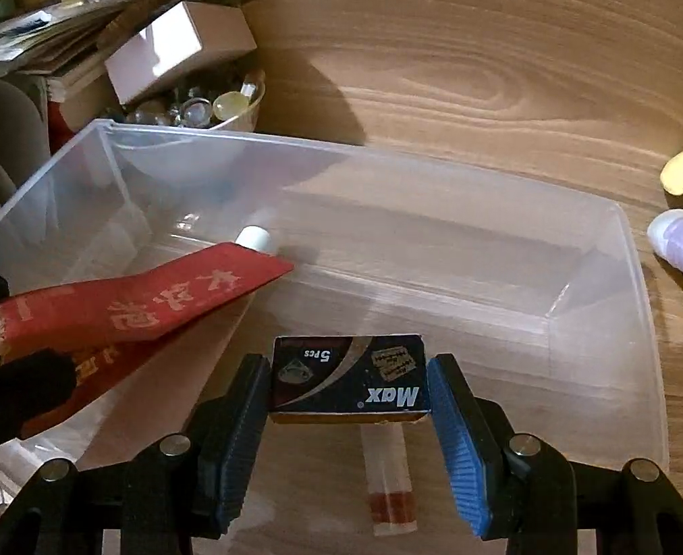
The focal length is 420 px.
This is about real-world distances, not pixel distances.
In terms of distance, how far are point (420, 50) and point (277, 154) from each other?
0.13 meters

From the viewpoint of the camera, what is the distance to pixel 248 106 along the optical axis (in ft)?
0.75

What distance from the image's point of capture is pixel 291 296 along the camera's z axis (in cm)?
20.8

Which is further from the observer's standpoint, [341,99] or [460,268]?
[341,99]

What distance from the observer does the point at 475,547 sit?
12.8 centimetres

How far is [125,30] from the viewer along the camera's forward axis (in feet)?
0.60

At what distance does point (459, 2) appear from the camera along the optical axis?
7.84 inches

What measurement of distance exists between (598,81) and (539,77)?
40 mm

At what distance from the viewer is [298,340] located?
0.13m

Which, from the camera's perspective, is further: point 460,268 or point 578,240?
point 460,268

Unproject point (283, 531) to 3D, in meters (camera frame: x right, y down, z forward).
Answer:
(-0.022, 0.096, 0.136)

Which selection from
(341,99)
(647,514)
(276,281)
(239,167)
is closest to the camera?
(647,514)

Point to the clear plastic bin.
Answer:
(646, 327)

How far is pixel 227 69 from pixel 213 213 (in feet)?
0.35

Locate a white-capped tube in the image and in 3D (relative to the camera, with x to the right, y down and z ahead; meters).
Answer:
(256,238), at (-0.042, -0.019, 0.202)

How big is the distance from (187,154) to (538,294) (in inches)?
7.16

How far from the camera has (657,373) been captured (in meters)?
0.09

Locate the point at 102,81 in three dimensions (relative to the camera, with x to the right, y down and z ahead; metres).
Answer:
(-0.157, -0.127, 0.218)

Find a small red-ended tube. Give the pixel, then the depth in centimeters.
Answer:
(387, 483), 13.3 centimeters

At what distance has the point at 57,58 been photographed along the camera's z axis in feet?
0.59
